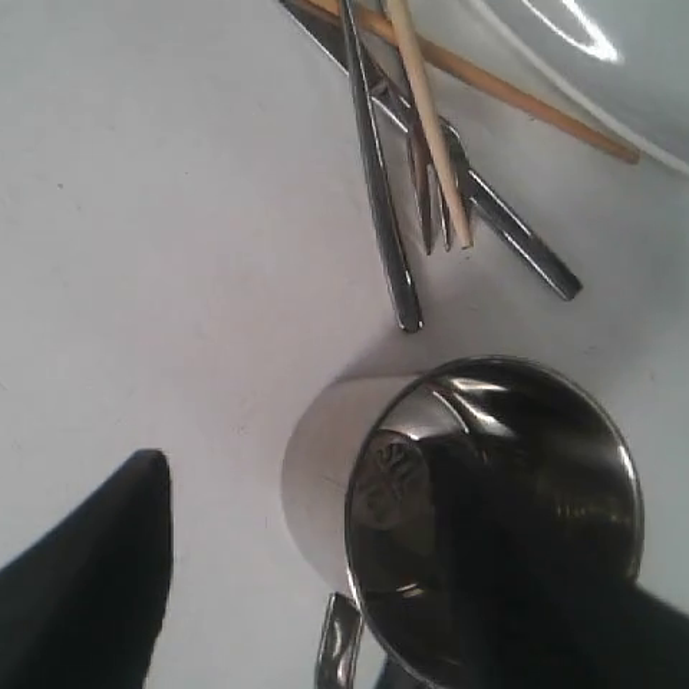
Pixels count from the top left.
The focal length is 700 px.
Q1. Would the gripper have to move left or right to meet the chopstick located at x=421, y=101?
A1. right

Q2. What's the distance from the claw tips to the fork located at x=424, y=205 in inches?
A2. 6.6

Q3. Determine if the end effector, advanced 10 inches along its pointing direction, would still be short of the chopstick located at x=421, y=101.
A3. no

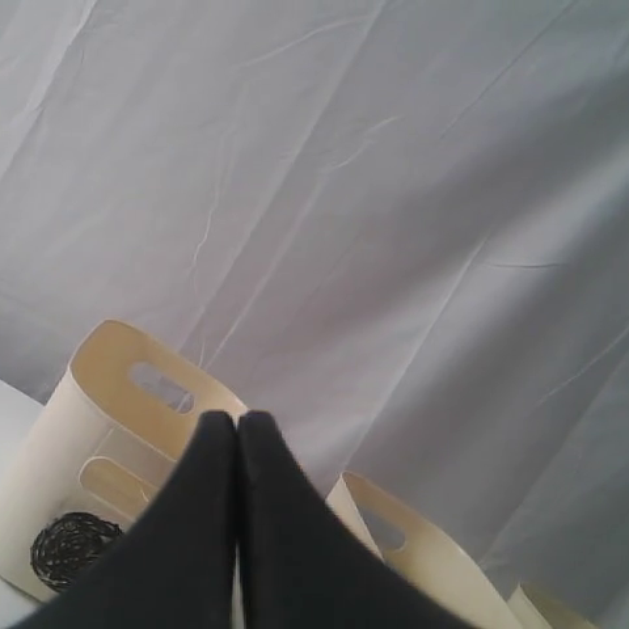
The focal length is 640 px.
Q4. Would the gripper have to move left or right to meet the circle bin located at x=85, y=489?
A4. left

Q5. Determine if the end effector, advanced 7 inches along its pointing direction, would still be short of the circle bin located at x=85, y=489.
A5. yes

